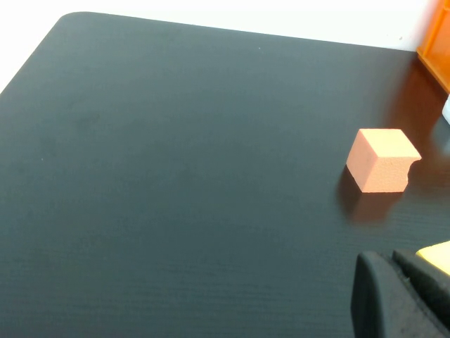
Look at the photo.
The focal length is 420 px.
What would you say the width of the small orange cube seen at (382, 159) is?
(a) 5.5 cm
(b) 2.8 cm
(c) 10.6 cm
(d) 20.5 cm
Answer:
(a) 5.5 cm
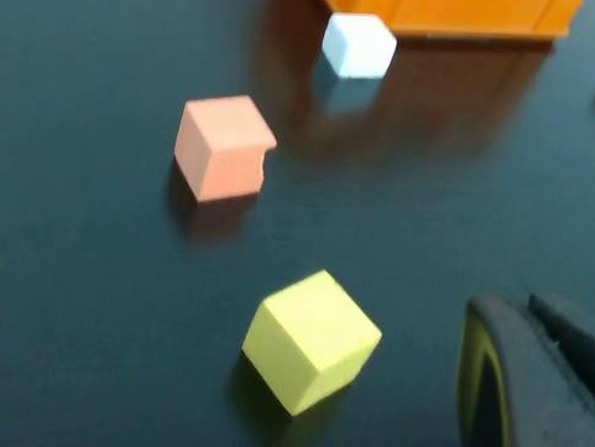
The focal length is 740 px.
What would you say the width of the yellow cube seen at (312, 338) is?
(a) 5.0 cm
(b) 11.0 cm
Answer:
(a) 5.0 cm
